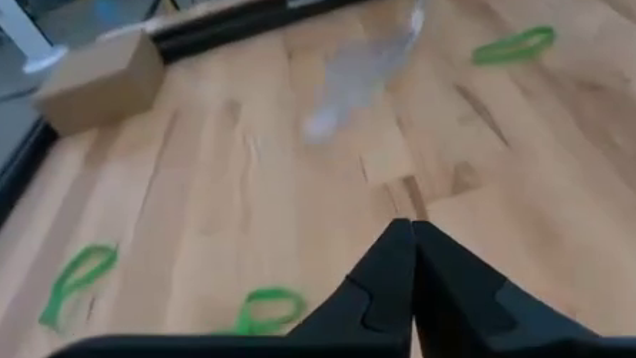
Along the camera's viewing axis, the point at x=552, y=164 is 0.28 m out.
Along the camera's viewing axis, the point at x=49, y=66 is 2.98 m out.
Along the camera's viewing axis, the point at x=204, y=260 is 0.33 m out.
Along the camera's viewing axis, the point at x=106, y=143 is 0.50 m out.
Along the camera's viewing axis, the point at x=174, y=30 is 0.62 m out.
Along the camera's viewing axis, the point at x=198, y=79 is 0.54 m out.
